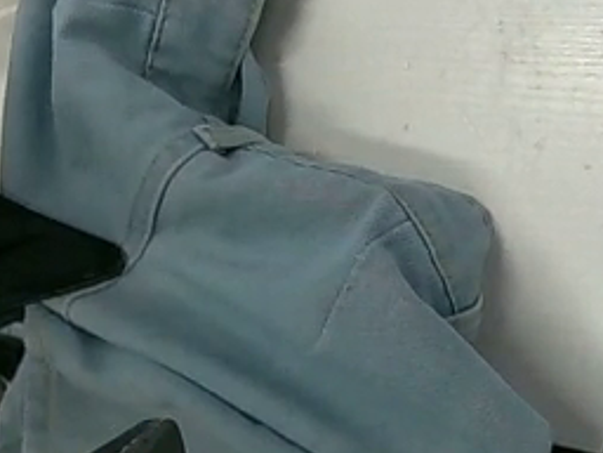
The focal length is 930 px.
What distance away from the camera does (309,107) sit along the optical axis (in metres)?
0.436

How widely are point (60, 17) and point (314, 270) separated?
160 mm

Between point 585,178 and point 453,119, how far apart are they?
0.064 metres

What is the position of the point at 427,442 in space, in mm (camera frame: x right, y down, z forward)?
(46, 78, 328)

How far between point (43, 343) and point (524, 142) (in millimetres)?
234

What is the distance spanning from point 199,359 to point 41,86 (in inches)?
5.51

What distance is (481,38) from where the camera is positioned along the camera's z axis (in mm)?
383

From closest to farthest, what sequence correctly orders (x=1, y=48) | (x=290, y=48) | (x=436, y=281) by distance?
(x=436, y=281), (x=290, y=48), (x=1, y=48)

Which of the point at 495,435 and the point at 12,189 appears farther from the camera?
the point at 12,189

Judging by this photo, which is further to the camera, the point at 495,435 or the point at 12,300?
the point at 12,300

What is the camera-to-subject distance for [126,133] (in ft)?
1.240

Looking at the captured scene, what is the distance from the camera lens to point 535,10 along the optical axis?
369 millimetres

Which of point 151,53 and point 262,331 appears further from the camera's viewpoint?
point 151,53

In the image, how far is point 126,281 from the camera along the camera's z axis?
0.394m

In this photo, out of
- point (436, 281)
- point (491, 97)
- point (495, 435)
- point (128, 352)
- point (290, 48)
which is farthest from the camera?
point (290, 48)

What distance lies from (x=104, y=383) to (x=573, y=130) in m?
0.229

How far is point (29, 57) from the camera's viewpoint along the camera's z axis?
423 millimetres

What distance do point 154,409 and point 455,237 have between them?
0.158 metres

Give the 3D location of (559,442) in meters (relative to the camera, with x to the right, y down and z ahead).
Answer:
(0.104, 0.087, 0.360)

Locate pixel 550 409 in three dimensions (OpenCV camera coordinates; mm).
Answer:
(100, 74, 363)

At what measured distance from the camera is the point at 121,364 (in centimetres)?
41.3

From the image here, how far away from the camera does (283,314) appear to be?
346mm

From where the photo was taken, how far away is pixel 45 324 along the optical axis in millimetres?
429
